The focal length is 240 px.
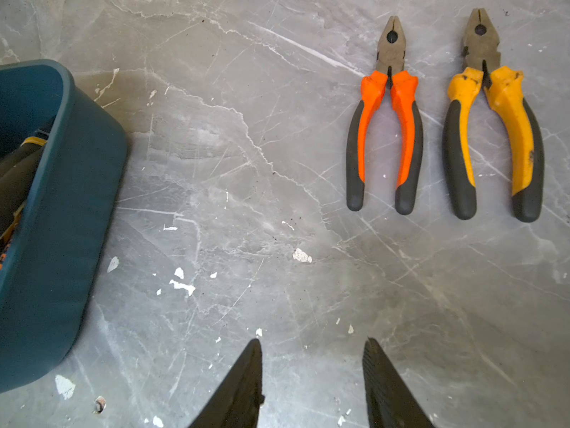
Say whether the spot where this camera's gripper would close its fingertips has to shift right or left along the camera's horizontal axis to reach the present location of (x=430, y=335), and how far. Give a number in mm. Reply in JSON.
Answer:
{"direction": "right", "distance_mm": 84}

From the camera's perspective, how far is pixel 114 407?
18.8 cm

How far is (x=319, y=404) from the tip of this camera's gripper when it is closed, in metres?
0.09

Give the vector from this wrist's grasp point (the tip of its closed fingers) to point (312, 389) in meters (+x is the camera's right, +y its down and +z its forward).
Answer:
(0.009, 0.055, 0.061)

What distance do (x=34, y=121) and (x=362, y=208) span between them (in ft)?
1.07

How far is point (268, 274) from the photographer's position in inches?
7.26

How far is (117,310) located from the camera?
21.0 cm

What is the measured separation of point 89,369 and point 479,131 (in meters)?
0.35

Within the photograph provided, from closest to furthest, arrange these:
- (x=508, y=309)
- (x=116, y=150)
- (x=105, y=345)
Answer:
(x=508, y=309) < (x=105, y=345) < (x=116, y=150)

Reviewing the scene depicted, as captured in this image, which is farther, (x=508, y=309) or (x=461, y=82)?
(x=461, y=82)

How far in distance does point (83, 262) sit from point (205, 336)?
11.5 cm

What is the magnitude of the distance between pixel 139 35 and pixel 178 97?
118 mm

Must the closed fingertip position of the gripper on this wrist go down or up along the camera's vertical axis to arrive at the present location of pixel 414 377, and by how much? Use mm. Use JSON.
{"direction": "down", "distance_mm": 43}

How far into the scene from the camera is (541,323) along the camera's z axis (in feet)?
0.43

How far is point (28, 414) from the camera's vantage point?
0.20 metres

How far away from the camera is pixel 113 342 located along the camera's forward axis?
0.666 ft

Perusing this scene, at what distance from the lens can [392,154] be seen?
0.19 meters

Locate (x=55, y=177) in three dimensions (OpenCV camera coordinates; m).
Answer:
(-0.156, -0.023, 0.181)

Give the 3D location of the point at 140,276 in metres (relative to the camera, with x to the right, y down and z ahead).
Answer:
(-0.119, 0.049, 0.214)

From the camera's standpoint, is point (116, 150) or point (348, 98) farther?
point (116, 150)

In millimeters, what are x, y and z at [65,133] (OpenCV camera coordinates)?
(-153, -53, 186)

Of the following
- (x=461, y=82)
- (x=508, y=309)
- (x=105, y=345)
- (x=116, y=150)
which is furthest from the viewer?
(x=116, y=150)

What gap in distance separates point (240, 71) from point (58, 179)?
0.568ft

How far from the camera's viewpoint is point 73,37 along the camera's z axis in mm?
342

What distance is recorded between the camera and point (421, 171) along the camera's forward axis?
176 mm

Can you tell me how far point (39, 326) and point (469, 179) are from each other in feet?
1.01

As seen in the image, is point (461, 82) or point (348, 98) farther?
point (348, 98)
